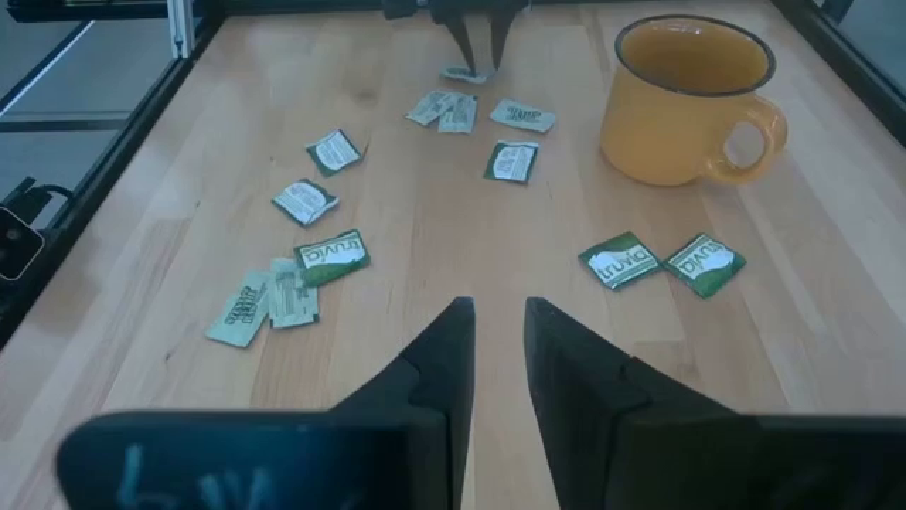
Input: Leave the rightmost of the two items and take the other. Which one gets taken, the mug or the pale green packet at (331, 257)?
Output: the pale green packet
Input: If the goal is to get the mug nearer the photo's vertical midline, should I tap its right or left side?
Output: right
